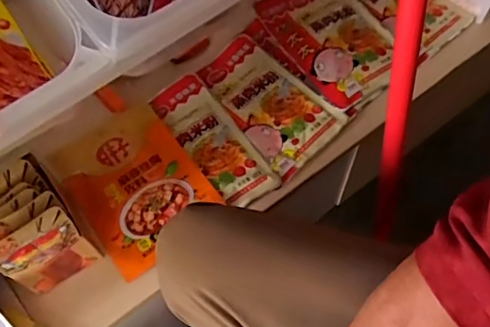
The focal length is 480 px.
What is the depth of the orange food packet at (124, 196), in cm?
59.5
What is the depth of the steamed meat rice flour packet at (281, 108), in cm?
64.7
